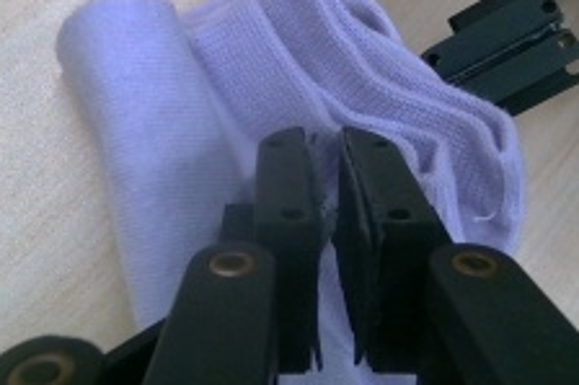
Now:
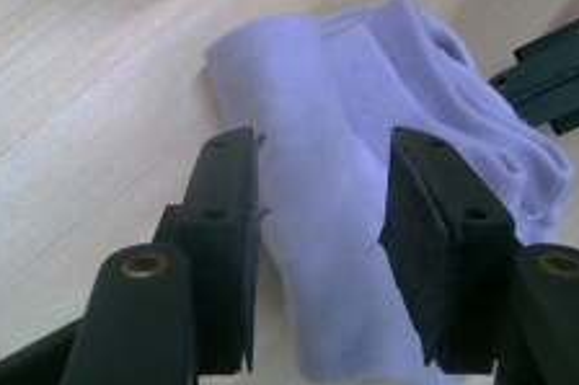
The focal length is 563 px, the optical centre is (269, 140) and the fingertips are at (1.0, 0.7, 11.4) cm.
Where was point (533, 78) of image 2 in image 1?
[471, 52]
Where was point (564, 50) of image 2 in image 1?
[506, 16]
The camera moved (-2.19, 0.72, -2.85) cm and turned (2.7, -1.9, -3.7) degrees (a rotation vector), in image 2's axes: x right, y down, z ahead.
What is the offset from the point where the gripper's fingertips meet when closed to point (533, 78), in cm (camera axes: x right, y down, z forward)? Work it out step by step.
Same point in image 1: (471, 52)
Lens distortion: small
Without the rotation = (471, 52) rotated by (-2.7, 1.9, 3.7) degrees = (496, 92)
Parallax in x = 496 - 533 = -37 px
Pixels from centre = 496 - 269 = 227 px
Depth = (focal length · move right - pixels from centre · move ahead) / parallax = (563 · (-2.19) - 227 · (-2.85)) / (-37) = (-1232.97 - (-646.95)) / (-37) = -586.02 / (-37) = 15.8 cm
Right of the camera = (x - centre x) · depth / focal length = (533 - 269) · 15.8 / 563 = 7.4 cm
Down from the camera = (y - centre y) · depth / focal length = (78 - 140) · 15.8 / 563 = -1.7 cm
Offset = (right, down, depth) - fingertips = (7.4, -1.7, 15.8) - (1.0, 0.7, 11.4) = (6.4, -2.4, 4.4) cm
Is that point where the fingertips would close? no
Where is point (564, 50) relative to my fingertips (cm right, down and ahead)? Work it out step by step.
Same point in image 1: (506, 16)
Lens distortion: small
Without the rotation = (506, 16) rotated by (-2.7, 1.9, 3.7) degrees = (533, 58)
Parallax in x = 533 - 564 = -31 px
Pixels from centre = 533 - 269 = 264 px
Depth = (focal length · move right - pixels from centre · move ahead) / parallax = (563 · (-2.19) - 264 · (-2.85)) / (-31) = (-1232.97 - (-752.4)) / (-31) = -480.57 / (-31) = 15.5 cm
Right of the camera = (x - centre x) · depth / focal length = (564 - 269) · 15.5 / 563 = 8.1 cm
Down from the camera = (y - centre y) · depth / focal length = (50 - 140) · 15.5 / 563 = -2.5 cm
Offset = (right, down, depth) - fingertips = (8.1, -2.5, 15.5) - (1.0, 0.7, 11.4) = (7.1, -3.2, 4.1) cm
Is that point where the fingertips would close? no
